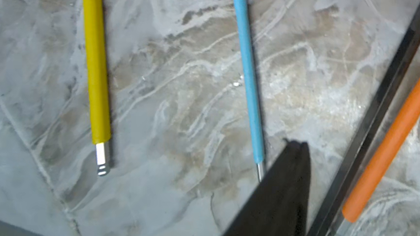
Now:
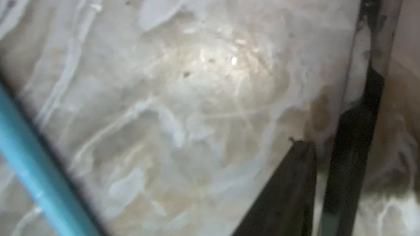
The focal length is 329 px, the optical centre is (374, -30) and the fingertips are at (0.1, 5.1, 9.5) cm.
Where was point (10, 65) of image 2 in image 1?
[254, 10]
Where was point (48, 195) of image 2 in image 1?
[245, 76]
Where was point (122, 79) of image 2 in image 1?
[297, 29]
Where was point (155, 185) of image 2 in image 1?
[293, 87]
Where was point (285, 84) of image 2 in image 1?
[368, 52]
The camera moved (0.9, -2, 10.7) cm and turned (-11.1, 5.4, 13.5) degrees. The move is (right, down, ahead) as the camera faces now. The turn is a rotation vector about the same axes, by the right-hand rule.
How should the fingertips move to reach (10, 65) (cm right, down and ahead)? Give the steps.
In image 1: (254, 10)
Lens distortion: small
Corrected for the turn = (254, 10) rotated by (11.1, -5.4, -13.5) degrees = (225, -22)
Shift in x = 225 - 10 = 215 px
Pixels from centre = 225 - 374 = -149 px
Depth = (focal length × move right - pixels from centre × move ahead) / shift = (329 × 0.9 - (-149) × 10.7) / 215 = (296.1 - (-1594.3)) / 215 = 1890.4 / 215 = 8.8 cm
Right of the camera = (x - centre x) × depth / focal length = (10 - 374) × 8.8 / 329 = -9.7 cm
Down from the camera = (y - centre y) × depth / focal length = (65 - (-30)) × 8.8 / 329 = 2.5 cm
Offset = (right, down, depth) - fingertips = (-9.7, 2.5, 8.8) - (0.1, 5.1, 9.5) = (-9.8, -2.6, -0.7) cm
Between the fingers? no
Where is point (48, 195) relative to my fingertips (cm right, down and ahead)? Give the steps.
In image 1: (245, 76)
Lens distortion: small
Corrected for the turn = (245, 76) rotated by (11.1, -5.4, -13.5) degrees = (237, 42)
Shift in x = 237 - 48 = 189 px
Pixels from centre = 237 - 374 = -137 px
Depth = (focal length × move right - pixels from centre × move ahead) / shift = (329 × 0.9 - (-137) × 10.7) / 189 = (296.1 - (-1465.9)) / 189 = 1762 / 189 = 9.3 cm
Right of the camera ≈ -9.2 cm
Down from the camera ≈ 6.0 cm
Offset = (right, down, depth) - fingertips = (-9.2, 6.0, 9.3) - (0.1, 5.1, 9.5) = (-9.3, 0.9, -0.2) cm
Between the fingers? no
